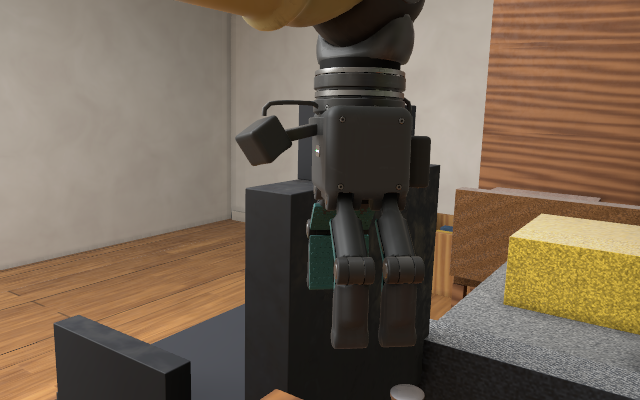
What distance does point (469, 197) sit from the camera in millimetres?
2514

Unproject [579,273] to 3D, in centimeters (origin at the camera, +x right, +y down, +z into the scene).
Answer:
(74.7, 21.1, 149.7)

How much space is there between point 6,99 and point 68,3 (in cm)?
79.0

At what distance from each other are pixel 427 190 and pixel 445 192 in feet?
9.499

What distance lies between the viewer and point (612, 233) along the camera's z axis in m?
1.674

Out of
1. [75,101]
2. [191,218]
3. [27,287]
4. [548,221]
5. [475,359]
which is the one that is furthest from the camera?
[191,218]

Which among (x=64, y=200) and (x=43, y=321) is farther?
(x=64, y=200)

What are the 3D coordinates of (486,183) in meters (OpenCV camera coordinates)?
(0.905, -0.090, 2.829)

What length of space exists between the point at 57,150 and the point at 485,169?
2816 mm

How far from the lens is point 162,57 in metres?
4.215

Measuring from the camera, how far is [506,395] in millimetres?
1046

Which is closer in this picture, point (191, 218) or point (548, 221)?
point (548, 221)

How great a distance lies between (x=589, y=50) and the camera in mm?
2476

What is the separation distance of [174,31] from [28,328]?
2681 millimetres

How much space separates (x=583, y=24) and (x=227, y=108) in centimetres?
322.1

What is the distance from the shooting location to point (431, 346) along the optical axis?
1.125 m

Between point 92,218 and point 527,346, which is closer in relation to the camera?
point 527,346

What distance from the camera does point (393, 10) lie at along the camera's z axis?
1.070 feet

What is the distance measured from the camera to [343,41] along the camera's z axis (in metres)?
0.350

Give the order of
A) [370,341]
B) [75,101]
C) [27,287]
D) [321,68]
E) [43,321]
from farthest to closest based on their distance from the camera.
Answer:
[75,101] → [27,287] → [43,321] → [370,341] → [321,68]

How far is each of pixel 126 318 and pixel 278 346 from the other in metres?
2.210

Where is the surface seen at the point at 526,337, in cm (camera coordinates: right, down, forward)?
(55.4, 36.9, 139.6)

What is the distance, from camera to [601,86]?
2467 millimetres
